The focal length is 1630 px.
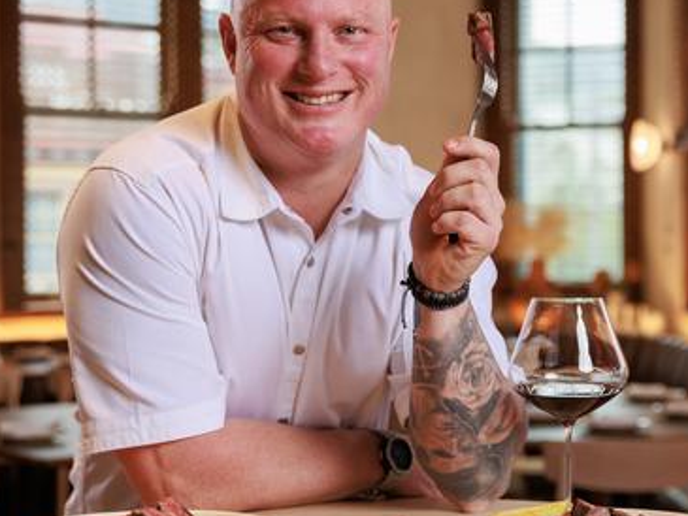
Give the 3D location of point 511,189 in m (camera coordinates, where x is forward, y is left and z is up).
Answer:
(9.73, -1.01, 0.41)

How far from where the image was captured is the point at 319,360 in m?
2.06

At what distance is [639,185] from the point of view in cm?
962

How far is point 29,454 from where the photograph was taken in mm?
4985

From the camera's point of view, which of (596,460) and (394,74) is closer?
(596,460)

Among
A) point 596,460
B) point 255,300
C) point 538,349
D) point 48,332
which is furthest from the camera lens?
point 48,332

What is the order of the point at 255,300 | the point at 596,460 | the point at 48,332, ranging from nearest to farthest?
the point at 255,300
the point at 596,460
the point at 48,332

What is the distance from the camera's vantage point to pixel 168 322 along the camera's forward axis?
1.88 m

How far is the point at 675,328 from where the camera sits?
29.9 ft

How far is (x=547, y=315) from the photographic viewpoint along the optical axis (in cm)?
168

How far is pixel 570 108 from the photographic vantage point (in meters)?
9.65

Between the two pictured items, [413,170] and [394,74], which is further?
[394,74]

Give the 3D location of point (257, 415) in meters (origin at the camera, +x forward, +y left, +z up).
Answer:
(2.06, 0.11, -0.20)

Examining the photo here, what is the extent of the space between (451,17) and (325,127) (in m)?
7.96

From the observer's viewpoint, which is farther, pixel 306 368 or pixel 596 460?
pixel 596 460

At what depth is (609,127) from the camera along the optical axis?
961cm

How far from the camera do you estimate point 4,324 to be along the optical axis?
8773 mm

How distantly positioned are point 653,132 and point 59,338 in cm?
347

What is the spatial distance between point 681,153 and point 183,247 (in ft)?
24.1

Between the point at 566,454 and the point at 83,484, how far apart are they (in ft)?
2.47

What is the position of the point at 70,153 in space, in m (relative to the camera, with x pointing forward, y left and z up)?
(8.95, 1.49, 0.57)

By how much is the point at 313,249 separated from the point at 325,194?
0.07 metres

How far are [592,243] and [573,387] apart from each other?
321 inches
